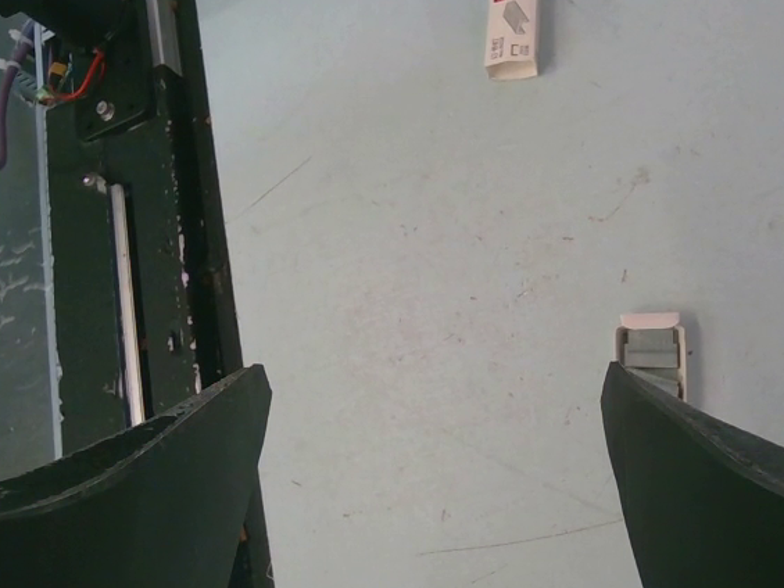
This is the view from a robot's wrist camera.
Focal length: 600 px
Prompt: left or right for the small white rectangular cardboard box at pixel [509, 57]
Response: right

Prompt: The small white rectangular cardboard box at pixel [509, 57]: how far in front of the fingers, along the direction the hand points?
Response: 0.253 m

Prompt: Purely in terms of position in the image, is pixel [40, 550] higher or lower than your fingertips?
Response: lower

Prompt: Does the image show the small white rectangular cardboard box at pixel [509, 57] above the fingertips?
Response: yes

